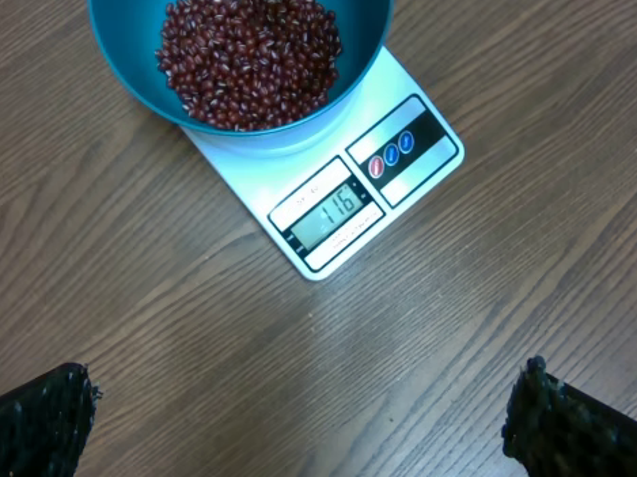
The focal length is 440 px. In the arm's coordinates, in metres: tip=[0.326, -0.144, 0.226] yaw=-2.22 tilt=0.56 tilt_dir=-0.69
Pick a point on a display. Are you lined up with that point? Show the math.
Display: at (338, 207)
Where the gripper would land: (299, 312)
Offset right in the picture ≈ 0.027 m
Offset up in the picture ≈ 0.076 m
Picture right, in the arm's axes = (cos(yaw), sin(yaw)) = (cos(-2.22), sin(-2.22)) = (-0.605, -0.797)
Picture up, in the arm's axes = (-sin(yaw), cos(yaw)) = (0.797, -0.605)
Move = offset right × picture right + offset up × picture up = 0.027 × (-0.605, -0.797) + 0.076 × (0.797, -0.605) = (0.044, -0.067) m
Target = tip + move = (0.326, -0.144) + (0.044, -0.067) = (0.370, -0.211) m
Distance to move = √(0.044² + (-0.067)²) = 0.080 m
Lined up (within 0.02 m)? 0.080 ≥ 0.02, so no
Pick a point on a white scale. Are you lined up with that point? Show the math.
White scale: at (329, 177)
Where the gripper would land: (299, 312)
Offset right in the picture ≈ 0.020 m
Offset up in the picture ≈ 0.097 m
Picture right, in the arm's axes = (cos(yaw), sin(yaw)) = (cos(-2.22), sin(-2.22)) = (-0.605, -0.797)
Picture up, in the arm's axes = (-sin(yaw), cos(yaw)) = (0.797, -0.605)
Move = offset right × picture right + offset up × picture up = 0.020 × (-0.605, -0.797) + 0.097 × (0.797, -0.605) = (0.065, -0.075) m
Target = tip + move = (0.326, -0.144) + (0.065, -0.075) = (0.391, -0.219) m
Distance to move = √(0.065² + (-0.075)²) = 0.099 m
Lined up (within 0.02 m)? 0.099 ≥ 0.02, so no
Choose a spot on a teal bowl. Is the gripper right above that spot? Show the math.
Teal bowl: at (126, 8)
Where the gripper would land: (299, 312)
Offset right in the picture ≈ -0.106 m
Offset up in the picture ≈ 0.183 m
Picture right, in the arm's axes = (cos(yaw), sin(yaw)) = (cos(-2.22), sin(-2.22)) = (-0.605, -0.797)
Picture up, in the arm's axes = (-sin(yaw), cos(yaw)) = (0.797, -0.605)
Move = offset right × picture right + offset up × picture up = -0.106 × (-0.605, -0.797) + 0.183 × (0.797, -0.605) = (0.210, -0.026) m
Target = tip + move = (0.326, -0.144) + (0.210, -0.026) = (0.536, -0.170) m
Distance to move = √(0.210² + (-0.026)²) = 0.212 m
Lined up (within 0.02 m)? 0.212 ≥ 0.02, so no
